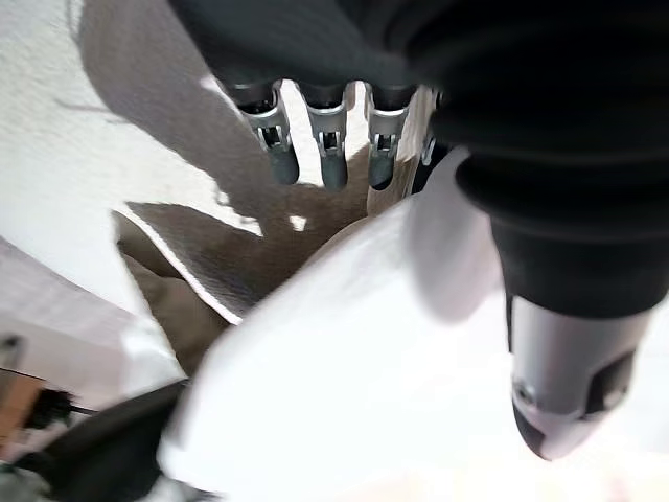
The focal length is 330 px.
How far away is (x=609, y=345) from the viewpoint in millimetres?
65

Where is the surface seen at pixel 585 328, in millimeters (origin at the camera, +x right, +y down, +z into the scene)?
(48, 12, 64)

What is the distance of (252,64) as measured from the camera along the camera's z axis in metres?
0.08

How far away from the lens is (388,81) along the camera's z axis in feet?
0.23

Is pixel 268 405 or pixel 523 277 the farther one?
pixel 268 405

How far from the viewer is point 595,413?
7.5 cm

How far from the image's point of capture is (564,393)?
0.07 m

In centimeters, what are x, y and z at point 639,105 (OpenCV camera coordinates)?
(3.9, -2.2, 4.3)

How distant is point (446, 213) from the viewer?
11.8 cm

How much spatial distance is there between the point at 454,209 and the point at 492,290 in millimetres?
39

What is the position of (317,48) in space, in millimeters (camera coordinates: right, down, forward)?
(-5, -45, 67)

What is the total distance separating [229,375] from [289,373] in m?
0.03

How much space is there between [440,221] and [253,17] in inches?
3.29

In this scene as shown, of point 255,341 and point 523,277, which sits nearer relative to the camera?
point 523,277

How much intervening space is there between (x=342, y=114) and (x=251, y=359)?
0.396 ft

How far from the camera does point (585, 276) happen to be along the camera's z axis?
5.9 centimetres

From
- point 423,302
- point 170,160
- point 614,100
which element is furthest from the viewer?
point 170,160

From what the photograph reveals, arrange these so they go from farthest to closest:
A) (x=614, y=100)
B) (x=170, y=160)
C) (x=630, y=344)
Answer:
(x=170, y=160)
(x=630, y=344)
(x=614, y=100)

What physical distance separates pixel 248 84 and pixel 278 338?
108mm

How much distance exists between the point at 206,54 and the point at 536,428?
0.13m

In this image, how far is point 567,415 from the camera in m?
0.08

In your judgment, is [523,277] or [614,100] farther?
[523,277]

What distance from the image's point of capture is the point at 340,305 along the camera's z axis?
0.15m
